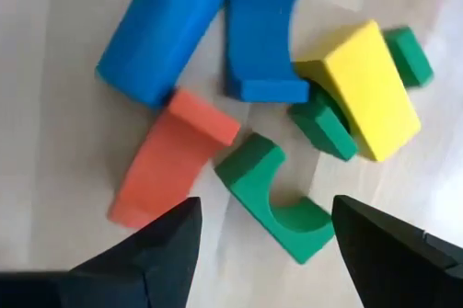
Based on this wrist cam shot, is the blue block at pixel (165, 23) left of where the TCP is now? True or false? true
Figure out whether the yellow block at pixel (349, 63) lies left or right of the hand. The yellow block at pixel (349, 63)? right.
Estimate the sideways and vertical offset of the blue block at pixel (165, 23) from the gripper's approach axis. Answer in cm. Go 3.6 cm to the left and 6.6 cm up.
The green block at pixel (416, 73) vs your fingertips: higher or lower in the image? In the image, the green block at pixel (416, 73) appears higher than the fingertips.
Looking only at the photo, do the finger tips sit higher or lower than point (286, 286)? The finger tips are higher in the photo.
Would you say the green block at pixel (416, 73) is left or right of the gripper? Right, judging by the image.
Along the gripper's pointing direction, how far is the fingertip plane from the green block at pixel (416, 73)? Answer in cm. 5.3 cm or so.
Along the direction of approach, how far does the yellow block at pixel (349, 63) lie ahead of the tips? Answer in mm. Roughly 40 mm.
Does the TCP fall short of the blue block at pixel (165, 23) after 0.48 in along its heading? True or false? true
